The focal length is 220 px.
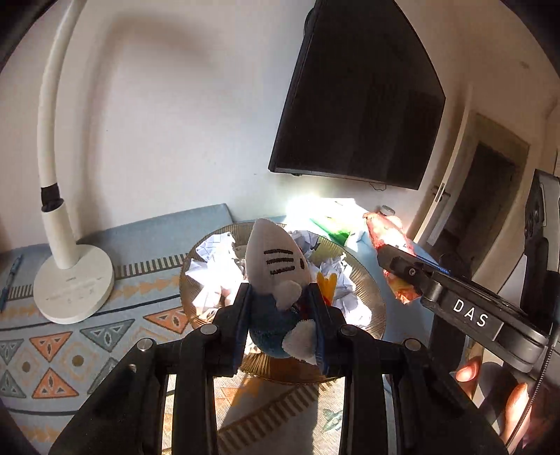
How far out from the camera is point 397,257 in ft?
0.460

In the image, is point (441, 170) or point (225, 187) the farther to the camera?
point (441, 170)

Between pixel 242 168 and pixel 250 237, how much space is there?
0.342 metres

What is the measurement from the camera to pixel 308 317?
3.83 inches

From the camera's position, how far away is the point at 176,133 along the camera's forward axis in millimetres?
307

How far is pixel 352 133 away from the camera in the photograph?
0.408m

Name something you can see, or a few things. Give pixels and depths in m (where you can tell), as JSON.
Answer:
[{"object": "patterned mat", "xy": [70, 343]}, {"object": "white Hello Kitty plush", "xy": [277, 270], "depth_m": 0.110}, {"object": "amber ribbed bowl", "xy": [375, 305], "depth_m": 0.270}, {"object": "pouch", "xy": [389, 235], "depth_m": 0.157}, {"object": "white desk lamp", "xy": [74, 280]}]

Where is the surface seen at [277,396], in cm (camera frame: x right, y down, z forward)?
(-0.1, 18.5, 19.3)

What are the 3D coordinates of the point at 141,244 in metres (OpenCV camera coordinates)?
(-0.245, 0.019, 0.331)

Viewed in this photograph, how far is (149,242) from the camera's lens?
13.41 inches

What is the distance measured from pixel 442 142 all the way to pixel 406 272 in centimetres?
181.4

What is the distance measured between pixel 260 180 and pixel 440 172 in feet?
5.706

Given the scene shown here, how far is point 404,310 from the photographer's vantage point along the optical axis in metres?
0.369

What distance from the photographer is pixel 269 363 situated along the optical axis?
0.214 m

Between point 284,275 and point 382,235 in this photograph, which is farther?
point 382,235

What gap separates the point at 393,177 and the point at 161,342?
781mm

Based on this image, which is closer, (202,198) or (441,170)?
(202,198)

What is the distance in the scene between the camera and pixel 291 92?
28.6 centimetres
